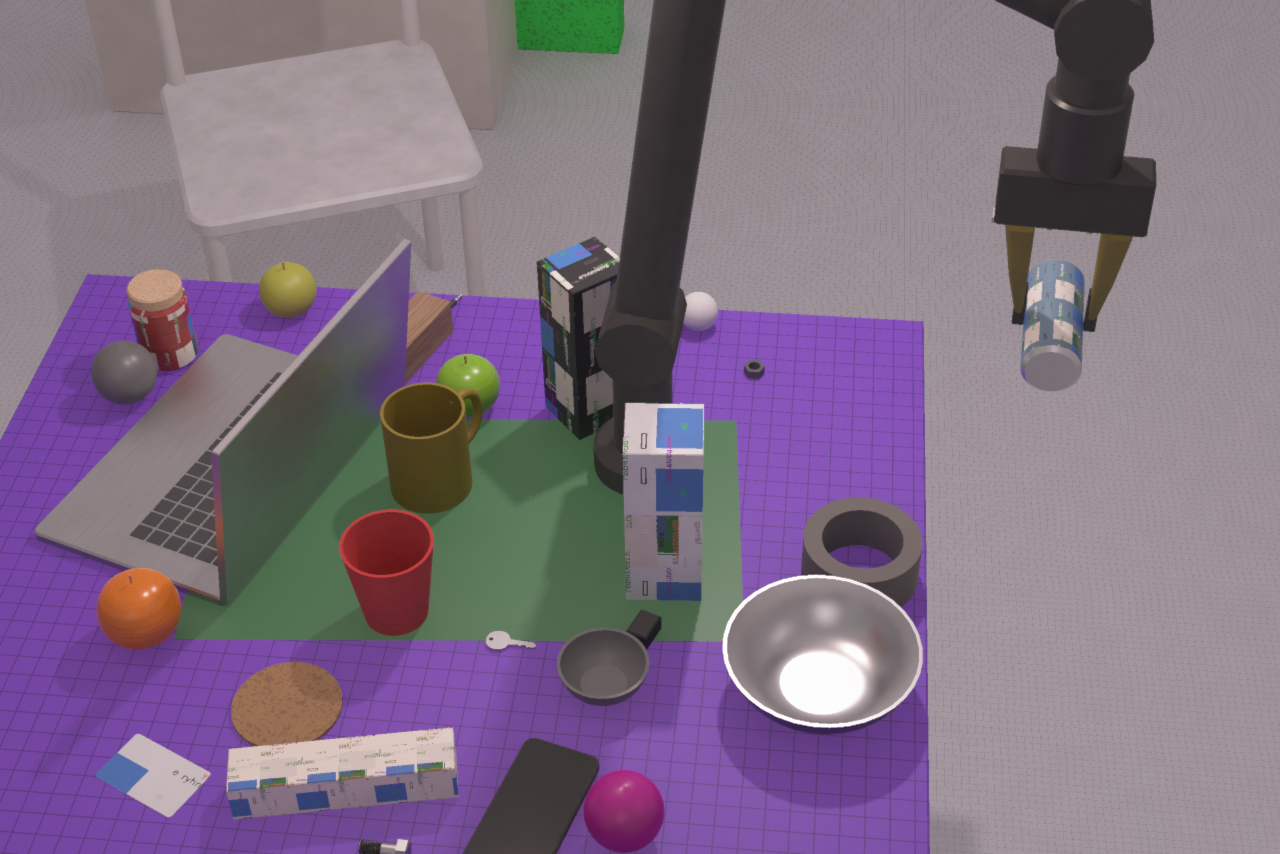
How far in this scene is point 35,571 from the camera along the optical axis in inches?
70.46

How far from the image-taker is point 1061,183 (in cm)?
156.6

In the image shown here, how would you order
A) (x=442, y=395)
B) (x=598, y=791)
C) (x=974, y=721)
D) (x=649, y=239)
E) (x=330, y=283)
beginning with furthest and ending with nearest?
(x=330, y=283)
(x=974, y=721)
(x=442, y=395)
(x=649, y=239)
(x=598, y=791)

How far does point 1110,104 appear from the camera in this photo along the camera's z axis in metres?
1.503

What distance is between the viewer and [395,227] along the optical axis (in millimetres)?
3447

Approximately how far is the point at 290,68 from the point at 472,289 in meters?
0.473

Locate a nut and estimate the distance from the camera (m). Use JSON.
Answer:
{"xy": [756, 372], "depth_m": 1.978}

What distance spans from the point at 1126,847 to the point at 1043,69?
1.900 metres

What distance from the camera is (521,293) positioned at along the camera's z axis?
3298 millimetres

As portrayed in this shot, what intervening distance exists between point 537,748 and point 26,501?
2.005 ft

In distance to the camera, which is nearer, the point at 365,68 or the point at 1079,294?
the point at 1079,294

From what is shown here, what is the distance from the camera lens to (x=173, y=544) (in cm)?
179.6

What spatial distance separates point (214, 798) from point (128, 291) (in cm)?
60.6

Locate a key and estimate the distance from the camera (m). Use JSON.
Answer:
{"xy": [505, 641], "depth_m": 1.712}

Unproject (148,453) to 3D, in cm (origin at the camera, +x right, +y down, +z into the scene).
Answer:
(-49.7, 2.7, 189.2)

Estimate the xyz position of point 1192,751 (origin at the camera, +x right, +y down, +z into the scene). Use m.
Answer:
(0.751, 0.441, 2.541)

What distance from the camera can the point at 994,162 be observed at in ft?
11.742

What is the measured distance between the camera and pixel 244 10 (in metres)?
3.552

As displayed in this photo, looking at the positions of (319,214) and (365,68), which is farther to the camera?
(365,68)
